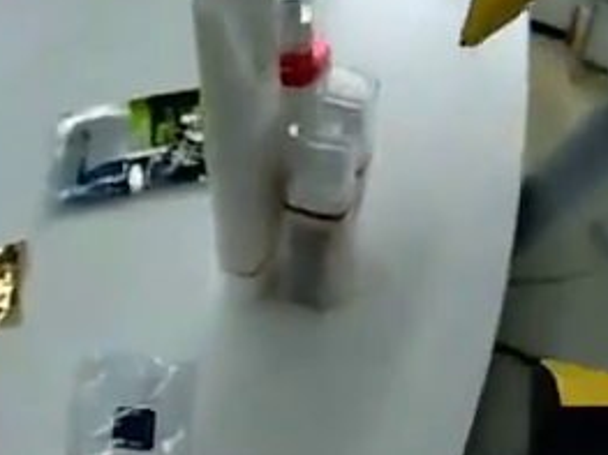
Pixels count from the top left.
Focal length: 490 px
Prompt: Which object, the spot at (114, 236) or the spot at (301, 373), has more distance to the camera?
A. the spot at (301, 373)
B. the spot at (114, 236)
Response: B. the spot at (114, 236)

Prompt: Which object, the spot at (257, 105) or the spot at (414, 391), has more distance to the camera?
A. the spot at (414, 391)
B. the spot at (257, 105)
Response: A. the spot at (414, 391)

Prompt: Which object, the spot at (412, 33) or the spot at (264, 363), has more distance to the camera?
A. the spot at (412, 33)
B. the spot at (264, 363)
Response: A. the spot at (412, 33)

Prompt: Give me the depth of the spot at (357, 24).
A. 34.7 inches
B. 11.0 inches
C. 19.5 inches
Response: C. 19.5 inches

